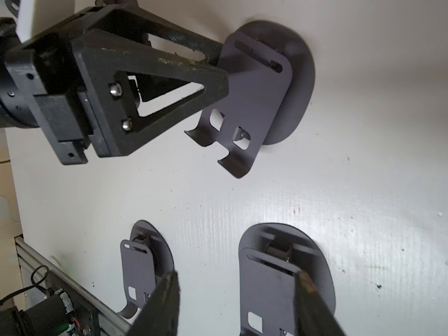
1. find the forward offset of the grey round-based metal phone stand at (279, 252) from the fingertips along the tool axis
About 0.080 metres.
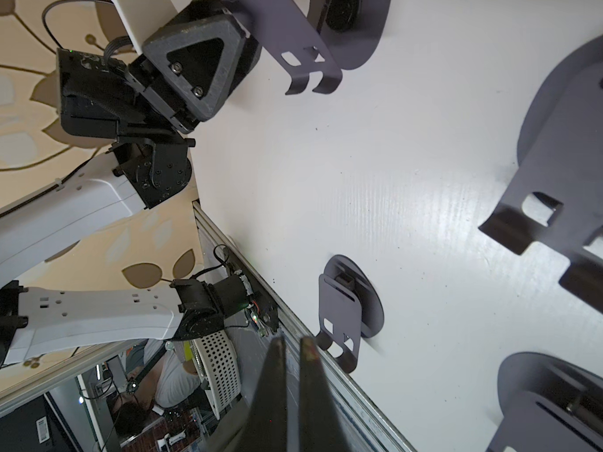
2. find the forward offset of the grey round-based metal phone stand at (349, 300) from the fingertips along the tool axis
About 0.153 metres.
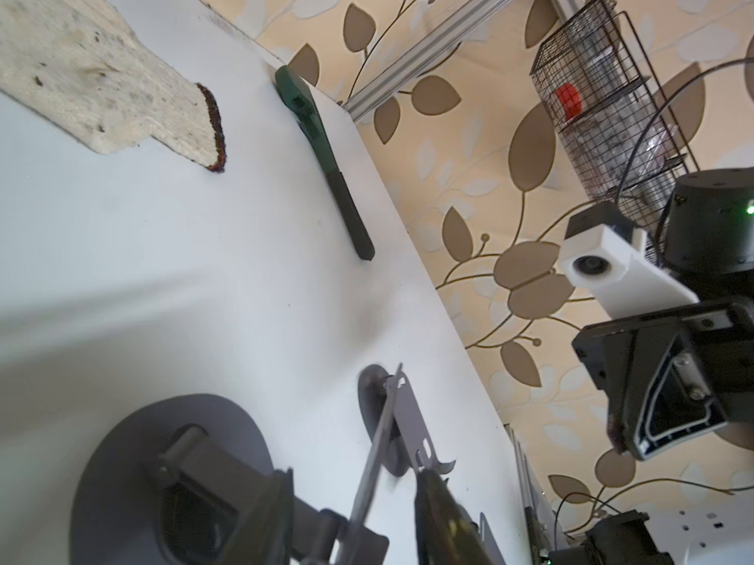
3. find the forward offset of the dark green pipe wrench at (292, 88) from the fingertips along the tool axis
About 0.378 metres.
